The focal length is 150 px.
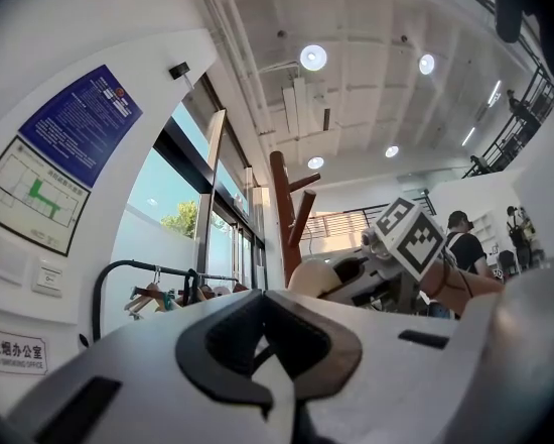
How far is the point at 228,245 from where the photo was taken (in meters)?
2.039

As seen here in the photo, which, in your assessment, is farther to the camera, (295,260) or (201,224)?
(201,224)

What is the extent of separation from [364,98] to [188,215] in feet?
17.363

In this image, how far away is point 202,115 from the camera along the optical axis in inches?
75.28

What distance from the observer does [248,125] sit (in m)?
2.915

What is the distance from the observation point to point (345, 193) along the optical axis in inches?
213.76

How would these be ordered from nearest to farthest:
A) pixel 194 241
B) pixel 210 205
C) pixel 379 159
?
pixel 194 241, pixel 210 205, pixel 379 159

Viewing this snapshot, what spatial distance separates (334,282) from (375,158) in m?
6.893

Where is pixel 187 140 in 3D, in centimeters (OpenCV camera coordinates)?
(-81.4, -75.4, 116.0)

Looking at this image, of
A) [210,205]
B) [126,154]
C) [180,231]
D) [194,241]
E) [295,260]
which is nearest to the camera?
[295,260]

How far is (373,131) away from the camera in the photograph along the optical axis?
4.474 metres

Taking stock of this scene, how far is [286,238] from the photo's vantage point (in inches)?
9.82

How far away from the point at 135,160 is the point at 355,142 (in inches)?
247.55

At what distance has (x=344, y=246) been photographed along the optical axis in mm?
4852

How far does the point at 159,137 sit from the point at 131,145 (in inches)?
26.98

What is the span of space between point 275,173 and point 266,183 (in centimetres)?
463.6

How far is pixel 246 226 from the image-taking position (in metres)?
2.720

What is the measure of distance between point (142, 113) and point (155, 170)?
1.984 feet

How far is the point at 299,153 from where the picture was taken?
16.668ft

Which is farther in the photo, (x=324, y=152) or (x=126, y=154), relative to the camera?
(x=324, y=152)

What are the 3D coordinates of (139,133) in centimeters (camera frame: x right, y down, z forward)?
(-58.8, -38.3, 44.6)

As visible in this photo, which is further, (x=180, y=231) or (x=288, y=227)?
(x=180, y=231)

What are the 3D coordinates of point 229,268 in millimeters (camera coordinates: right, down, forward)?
(-639, 641, 1951)
